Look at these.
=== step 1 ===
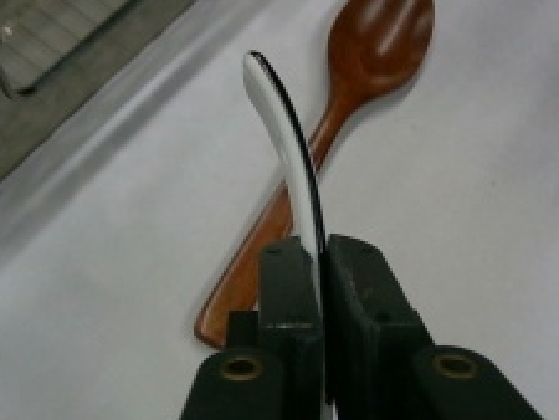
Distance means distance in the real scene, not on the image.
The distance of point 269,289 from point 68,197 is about 13.5 centimetres.
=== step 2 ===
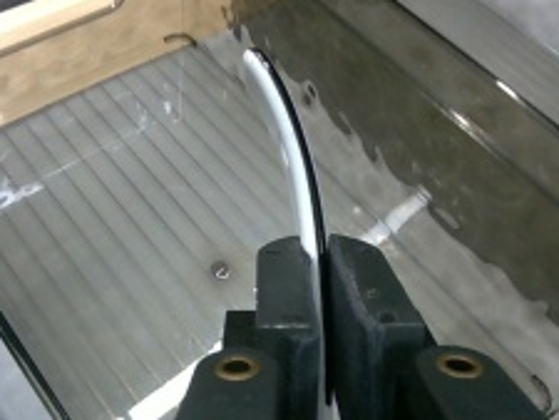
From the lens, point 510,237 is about 21.0 centimetres away.
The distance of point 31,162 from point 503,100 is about 19.7 centimetres.
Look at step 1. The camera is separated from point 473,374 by 6.9 centimetres.
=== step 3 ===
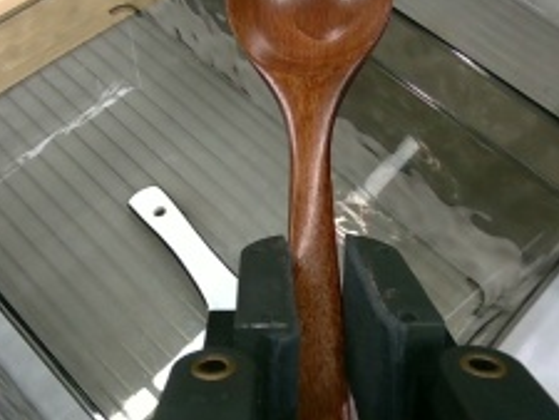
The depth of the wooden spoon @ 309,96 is 9.4 centimetres.
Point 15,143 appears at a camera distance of 26.6 centimetres.
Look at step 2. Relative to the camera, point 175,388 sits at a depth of 19.7 centimetres.
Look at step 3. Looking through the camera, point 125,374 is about 21.7 centimetres away.
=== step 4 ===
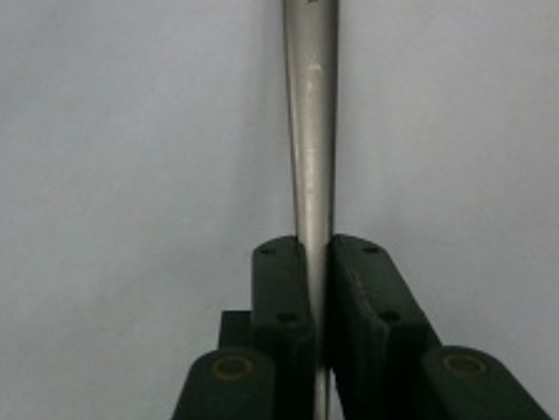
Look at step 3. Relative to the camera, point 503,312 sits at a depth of 18.6 centimetres.
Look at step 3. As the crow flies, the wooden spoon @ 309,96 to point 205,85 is 20.9 centimetres.
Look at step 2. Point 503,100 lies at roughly 19.5 centimetres from the camera.
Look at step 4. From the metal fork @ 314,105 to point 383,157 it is 3.4 centimetres.
